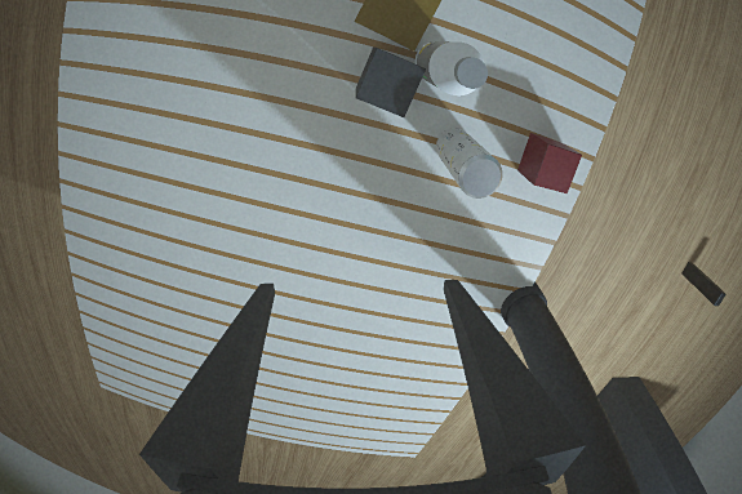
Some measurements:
Moving straight along its axis, the tool tip reaches the level of the can at (469,163) after 9 inches.
Projected onto the approach axis, the distance from the fingertips to the tile at (399,8) comes to 14 inches.
The gripper's remaining advance to be level with the box at (389,81) is 11 inches.
The fingertips would draw level with the spot at pixel (229,159) after a forward move of 14 inches.
